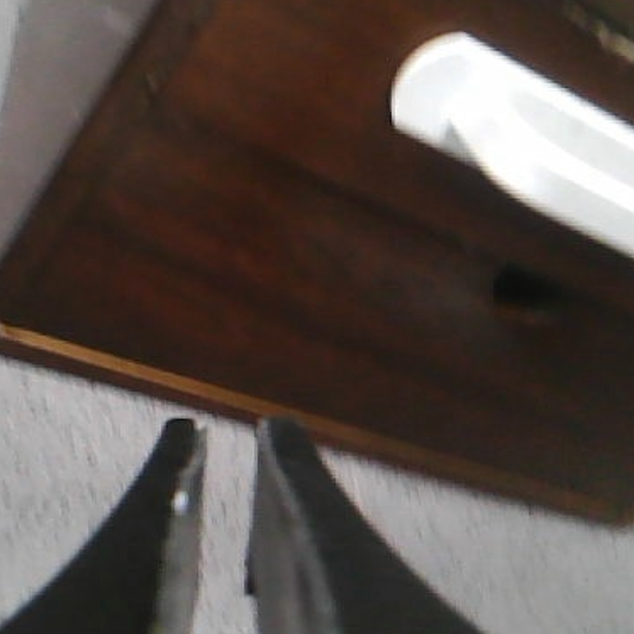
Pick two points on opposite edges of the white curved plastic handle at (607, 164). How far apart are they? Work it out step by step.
Actual size ~ 3.3 cm
Opposite edges: (572, 226), (629, 126)
Size in pixels = sqrt((629 - 572)**2 + (226 - 126)**2) = 115 px
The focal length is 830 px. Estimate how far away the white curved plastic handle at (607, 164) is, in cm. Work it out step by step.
Distance from the camera = focal length * actual size / size in pixels = 830 * 3.3 / 115 = 23.8 cm
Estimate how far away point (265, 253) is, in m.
0.255
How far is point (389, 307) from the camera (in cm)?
28.1
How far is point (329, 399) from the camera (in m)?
0.311
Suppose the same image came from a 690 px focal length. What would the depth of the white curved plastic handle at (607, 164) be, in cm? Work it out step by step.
Distance from the camera = focal length * actual size / size in pixels = 690 * 3.3 / 115 = 19.8 cm
